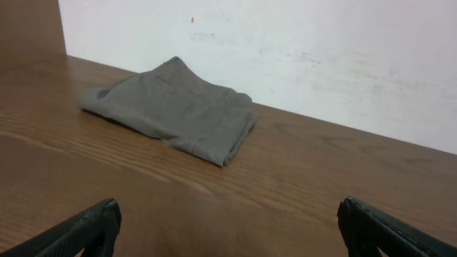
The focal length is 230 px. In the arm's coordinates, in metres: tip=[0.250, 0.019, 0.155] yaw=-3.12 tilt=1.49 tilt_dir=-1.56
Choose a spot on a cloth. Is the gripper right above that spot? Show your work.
Cloth: pixel (188, 111)
Going straight down, the gripper lands: below the image
Offset right in the image ≈ -0.053 m
Offset up in the image ≈ 0.333 m
Image right, in the arm's axes = (cos(yaw), sin(yaw)) = (cos(-3.12), sin(-3.12)) = (-1.000, -0.022)
Image up, in the arm's axes = (-sin(yaw), cos(yaw)) = (0.022, -1.000)
Move = offset right * image right + offset up * image up = -0.053 * (-1.000, -0.022) + 0.333 * (0.022, -1.000) = (0.060, -0.332) m
New position = tip + move = (0.250, 0.019) + (0.060, -0.332) = (0.310, -0.313) m
Length of the move = sqrt(0.060^2 + (-0.332)^2) = 0.337 m
Lined up (within 0.02 m)? 0.337 >= 0.02, so no
